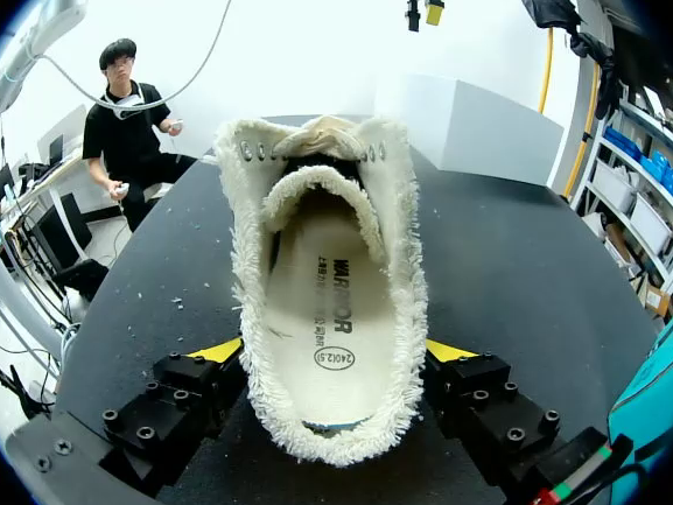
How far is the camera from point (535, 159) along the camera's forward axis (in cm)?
31.7

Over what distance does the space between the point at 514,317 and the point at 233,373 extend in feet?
0.589

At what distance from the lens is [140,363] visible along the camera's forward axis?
103mm

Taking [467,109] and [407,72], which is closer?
[467,109]

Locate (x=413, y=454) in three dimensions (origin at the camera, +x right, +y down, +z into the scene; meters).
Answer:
(0.036, 0.094, 0.082)

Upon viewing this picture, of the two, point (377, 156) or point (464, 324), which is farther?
point (464, 324)

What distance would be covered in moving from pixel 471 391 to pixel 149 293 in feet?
0.654

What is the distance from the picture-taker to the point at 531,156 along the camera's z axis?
1.028 feet

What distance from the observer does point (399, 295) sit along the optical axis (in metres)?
0.091

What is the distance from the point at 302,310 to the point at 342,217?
60 millimetres

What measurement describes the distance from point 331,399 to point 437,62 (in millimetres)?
1542

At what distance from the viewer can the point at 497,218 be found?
0.239 meters

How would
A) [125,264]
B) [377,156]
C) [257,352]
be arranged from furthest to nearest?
[125,264], [377,156], [257,352]

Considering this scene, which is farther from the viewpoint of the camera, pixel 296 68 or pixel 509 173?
pixel 296 68

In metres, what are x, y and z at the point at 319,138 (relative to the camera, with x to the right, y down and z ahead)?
(-0.013, -0.083, 0.166)

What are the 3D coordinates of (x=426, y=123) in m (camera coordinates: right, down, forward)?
(0.145, -0.209, 0.340)

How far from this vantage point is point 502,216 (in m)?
0.244

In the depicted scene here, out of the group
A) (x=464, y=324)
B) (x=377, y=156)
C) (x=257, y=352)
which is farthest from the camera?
(x=464, y=324)

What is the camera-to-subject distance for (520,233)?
0.722ft

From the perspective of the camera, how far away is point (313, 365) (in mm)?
95

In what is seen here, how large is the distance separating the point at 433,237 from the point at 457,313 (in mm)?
80

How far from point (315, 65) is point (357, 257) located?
1.476m

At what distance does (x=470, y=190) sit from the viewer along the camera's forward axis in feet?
0.935
